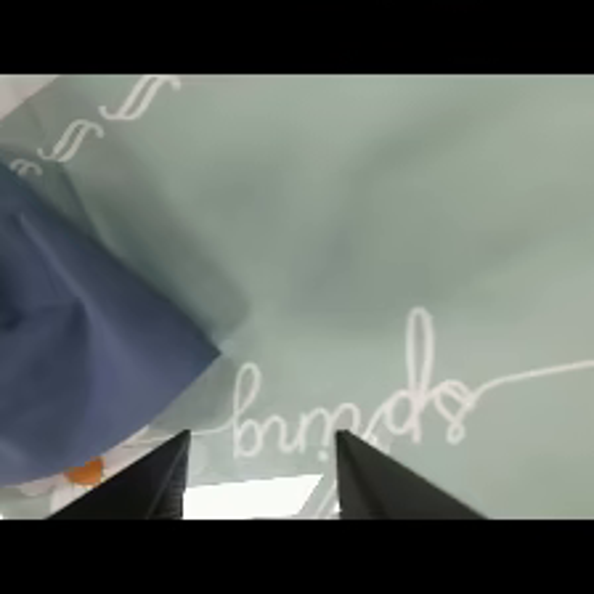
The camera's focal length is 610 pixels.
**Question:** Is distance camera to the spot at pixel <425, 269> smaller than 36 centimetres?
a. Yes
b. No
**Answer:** a

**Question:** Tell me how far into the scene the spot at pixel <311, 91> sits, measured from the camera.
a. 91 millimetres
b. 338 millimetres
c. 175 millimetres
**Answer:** c

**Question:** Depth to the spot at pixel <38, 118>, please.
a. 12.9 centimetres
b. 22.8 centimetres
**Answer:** b

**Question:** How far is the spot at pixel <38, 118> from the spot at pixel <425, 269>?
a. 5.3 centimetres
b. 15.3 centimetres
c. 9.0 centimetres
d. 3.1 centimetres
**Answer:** b

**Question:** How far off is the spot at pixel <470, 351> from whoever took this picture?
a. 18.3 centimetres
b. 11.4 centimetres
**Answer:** a

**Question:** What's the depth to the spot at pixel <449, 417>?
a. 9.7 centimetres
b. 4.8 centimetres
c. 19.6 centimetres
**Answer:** c

